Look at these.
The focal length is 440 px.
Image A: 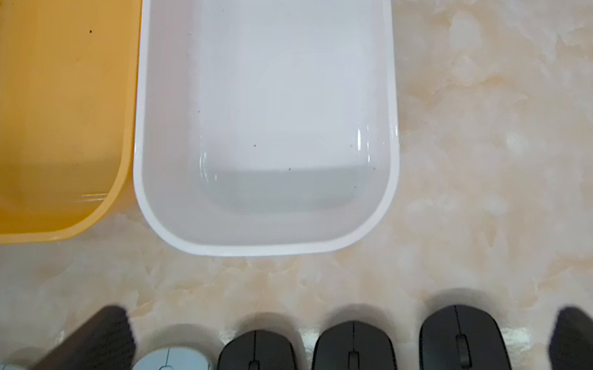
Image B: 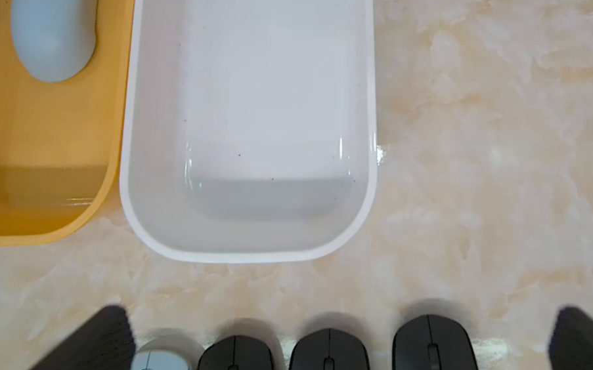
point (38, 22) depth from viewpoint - 34.0 cm
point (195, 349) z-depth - 35.5 cm
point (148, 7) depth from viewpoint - 30.4 cm
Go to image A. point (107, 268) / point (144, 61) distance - 15.4 cm
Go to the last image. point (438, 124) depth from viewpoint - 33.3 cm
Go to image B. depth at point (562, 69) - 32.0 cm
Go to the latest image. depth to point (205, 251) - 28.8 cm
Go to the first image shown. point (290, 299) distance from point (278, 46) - 17.4 cm
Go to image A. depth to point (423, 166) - 32.1 cm
